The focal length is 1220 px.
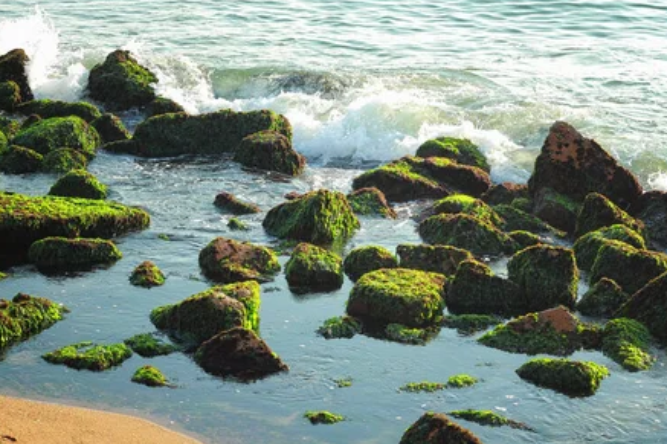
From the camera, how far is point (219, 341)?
12.5 metres

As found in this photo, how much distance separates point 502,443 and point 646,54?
58.9 feet

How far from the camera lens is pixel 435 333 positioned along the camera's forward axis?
13590mm

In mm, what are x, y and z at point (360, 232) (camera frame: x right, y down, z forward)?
(386, 150, 17105)

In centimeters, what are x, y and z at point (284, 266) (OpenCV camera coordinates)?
(-62, 56, 1543)

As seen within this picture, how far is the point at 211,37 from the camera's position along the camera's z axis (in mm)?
28216

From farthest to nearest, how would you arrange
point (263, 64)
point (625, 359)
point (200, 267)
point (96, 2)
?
point (96, 2) > point (263, 64) > point (200, 267) > point (625, 359)

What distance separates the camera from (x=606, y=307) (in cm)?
1441

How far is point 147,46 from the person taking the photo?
2741 centimetres

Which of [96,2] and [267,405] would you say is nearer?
[267,405]

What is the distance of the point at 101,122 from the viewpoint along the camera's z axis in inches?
839

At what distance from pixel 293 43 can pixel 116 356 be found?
16.2 meters

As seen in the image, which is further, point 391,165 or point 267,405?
point 391,165

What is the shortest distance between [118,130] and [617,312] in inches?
408

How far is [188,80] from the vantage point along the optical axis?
2547 cm

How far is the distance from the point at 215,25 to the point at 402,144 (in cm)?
912

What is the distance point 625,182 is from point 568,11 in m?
12.9

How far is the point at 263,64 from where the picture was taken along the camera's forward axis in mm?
26208

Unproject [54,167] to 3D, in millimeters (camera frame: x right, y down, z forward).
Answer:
(-4375, -861, 19172)

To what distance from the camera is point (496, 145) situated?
856 inches

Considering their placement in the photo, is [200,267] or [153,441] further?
[200,267]

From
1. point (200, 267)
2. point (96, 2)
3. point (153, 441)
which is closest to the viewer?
point (153, 441)

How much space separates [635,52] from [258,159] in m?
11.2
